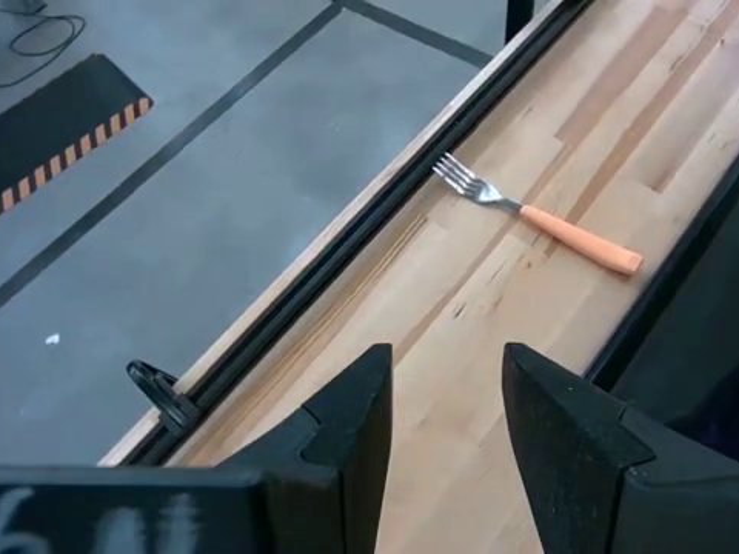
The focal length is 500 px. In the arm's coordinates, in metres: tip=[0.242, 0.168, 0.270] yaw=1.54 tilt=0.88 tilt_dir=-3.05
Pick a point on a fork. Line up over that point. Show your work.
Fork: at (622, 260)
Where the gripper would land: (484, 507)
Error right in the image ≈ 0.126 m
Error up in the image ≈ 0.182 m
Image right, in the arm's axes = (cos(yaw), sin(yaw)) = (cos(1.54), sin(1.54)) = (0.031, 1.000)
Image up, in the arm's axes = (-sin(yaw), cos(yaw)) = (-1.000, 0.031)
Move = error right · image right + error up · image up = 0.126 · (0.031, 1.000) + 0.182 · (-1.000, 0.031) = (-0.178, 0.132) m
Target = tip + move = (0.242, 0.168) + (-0.178, 0.132) = (0.064, 0.300) m
Distance to move = √((-0.178)² + 0.132²) = 0.222 m
Lined up before the move (within 0.02 m)? 0.222 ≥ 0.02, so no
